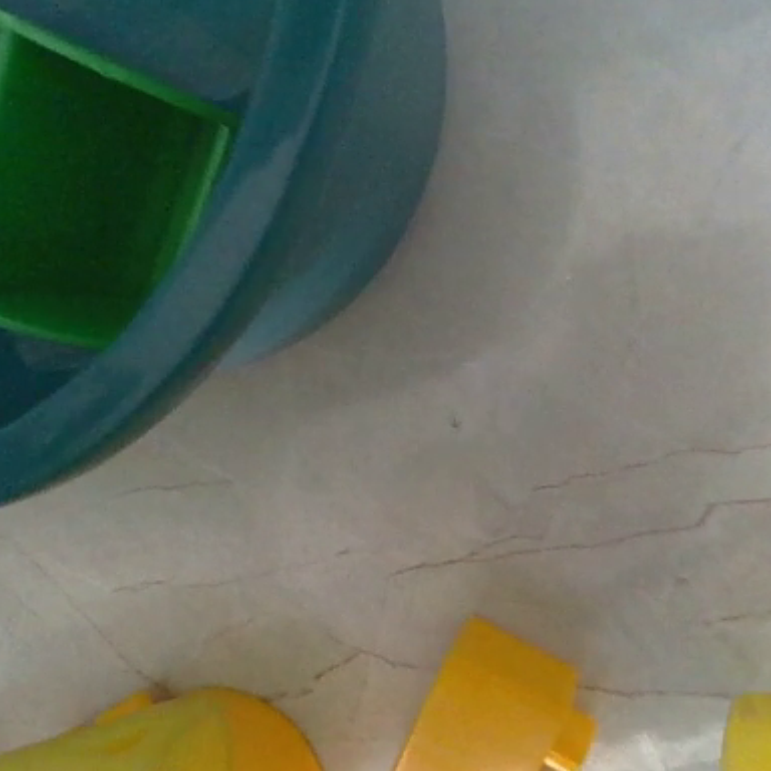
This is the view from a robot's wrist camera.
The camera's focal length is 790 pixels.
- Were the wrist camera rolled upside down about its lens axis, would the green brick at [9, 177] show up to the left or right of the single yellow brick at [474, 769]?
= right
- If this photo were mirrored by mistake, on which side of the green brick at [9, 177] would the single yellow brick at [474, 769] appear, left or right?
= left
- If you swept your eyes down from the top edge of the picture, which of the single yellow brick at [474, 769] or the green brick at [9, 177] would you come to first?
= the green brick
